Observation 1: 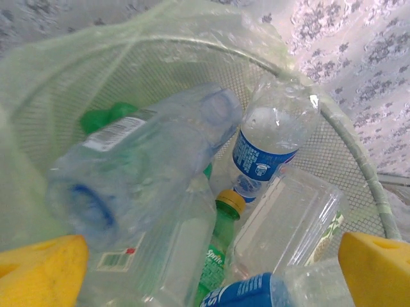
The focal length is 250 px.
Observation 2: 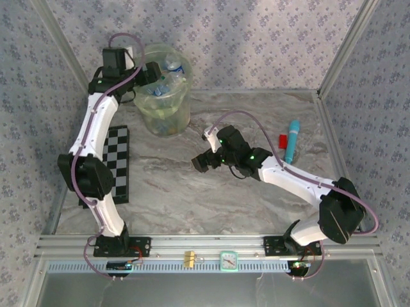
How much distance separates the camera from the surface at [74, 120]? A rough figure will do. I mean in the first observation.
170 mm
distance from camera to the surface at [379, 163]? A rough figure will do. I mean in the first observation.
642 mm
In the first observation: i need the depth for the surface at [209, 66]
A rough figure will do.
200 mm
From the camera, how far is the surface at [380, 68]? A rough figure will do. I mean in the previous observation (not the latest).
356 mm
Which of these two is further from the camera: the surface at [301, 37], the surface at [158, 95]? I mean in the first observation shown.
the surface at [301, 37]
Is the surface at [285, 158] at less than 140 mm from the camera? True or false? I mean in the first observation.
false
